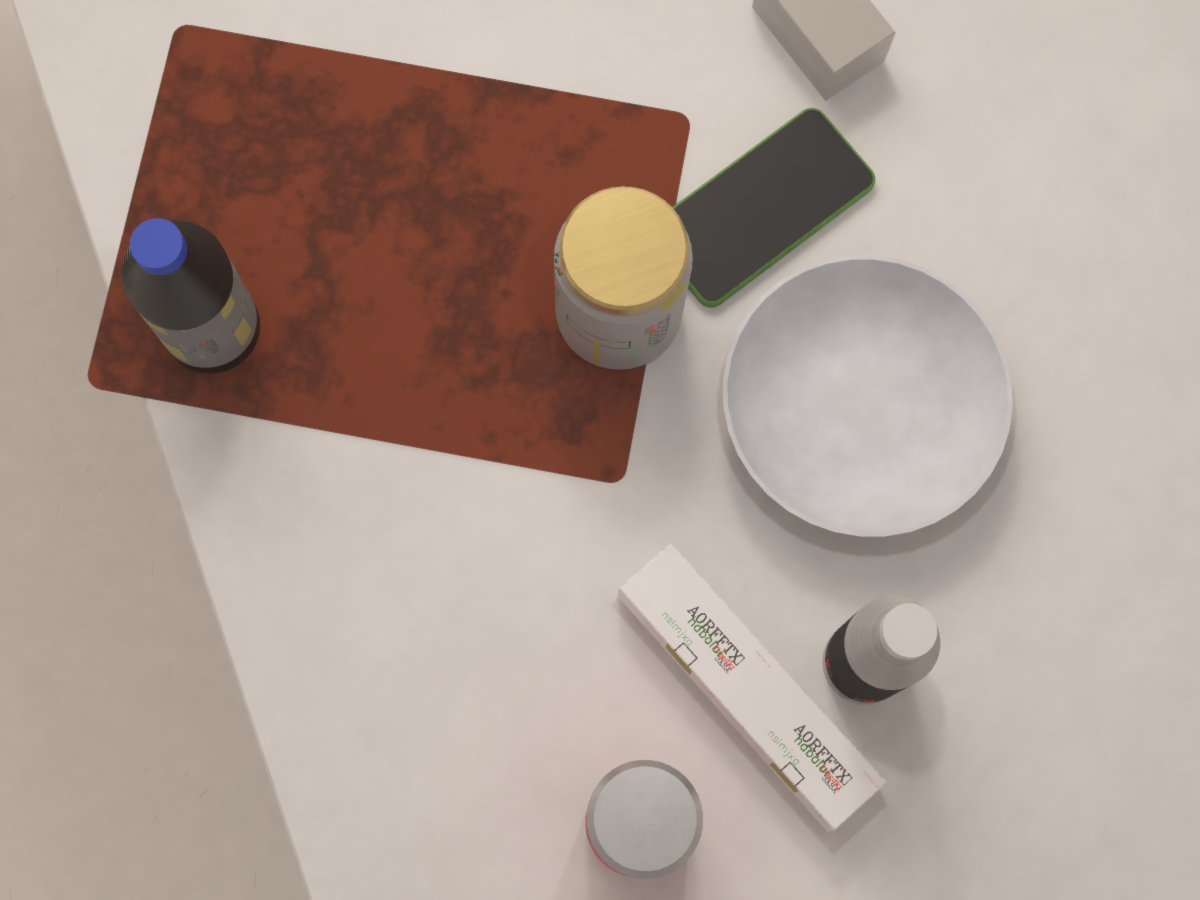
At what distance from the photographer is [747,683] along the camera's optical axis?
1.17m

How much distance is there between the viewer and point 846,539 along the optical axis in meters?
1.23

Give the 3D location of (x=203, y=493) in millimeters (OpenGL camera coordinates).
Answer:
(-257, -28, -1226)

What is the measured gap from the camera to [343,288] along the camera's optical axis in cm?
125.6

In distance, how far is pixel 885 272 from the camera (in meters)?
1.23

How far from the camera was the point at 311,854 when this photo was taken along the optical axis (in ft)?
3.86

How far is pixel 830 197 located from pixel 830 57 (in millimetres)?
92

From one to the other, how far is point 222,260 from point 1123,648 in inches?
24.26

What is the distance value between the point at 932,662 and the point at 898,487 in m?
0.17

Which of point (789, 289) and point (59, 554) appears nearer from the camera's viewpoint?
point (789, 289)

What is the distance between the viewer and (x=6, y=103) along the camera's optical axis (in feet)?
6.83

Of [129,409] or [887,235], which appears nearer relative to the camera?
[887,235]

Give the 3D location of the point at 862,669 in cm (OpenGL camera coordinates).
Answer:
(15.1, -12.6, -108.7)

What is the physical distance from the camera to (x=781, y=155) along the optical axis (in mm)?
1272

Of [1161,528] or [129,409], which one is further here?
[129,409]

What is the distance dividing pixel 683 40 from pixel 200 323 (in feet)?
1.30

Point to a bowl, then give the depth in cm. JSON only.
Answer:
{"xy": [867, 395], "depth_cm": 124.2}

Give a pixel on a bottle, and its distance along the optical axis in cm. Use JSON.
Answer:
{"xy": [881, 650], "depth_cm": 106.3}

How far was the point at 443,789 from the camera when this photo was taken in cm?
118.8
